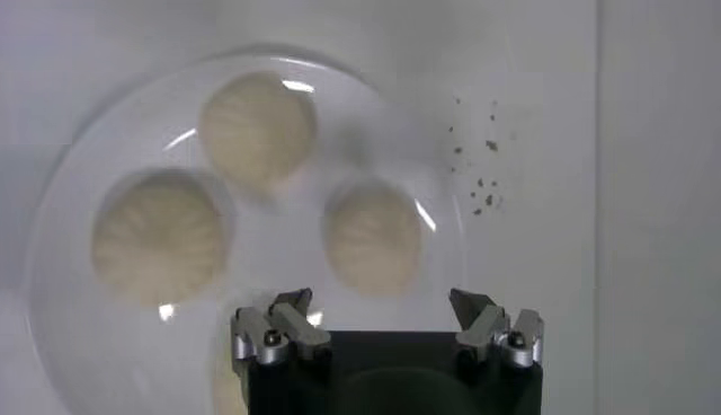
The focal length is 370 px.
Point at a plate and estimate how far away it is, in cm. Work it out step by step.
Position in the image: (126, 353)
Edges: (29, 299), (442, 156)
Span in pixels = sqrt((442 - 29)^2 + (299 - 156)^2) = 437 px
Actual span: about 33.6 cm
Depth = focal length * actual span / span in pixels = 370 * 33.6 / 437 = 28.4 cm
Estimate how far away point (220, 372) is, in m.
0.284
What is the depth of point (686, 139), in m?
0.476
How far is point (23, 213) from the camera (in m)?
0.249
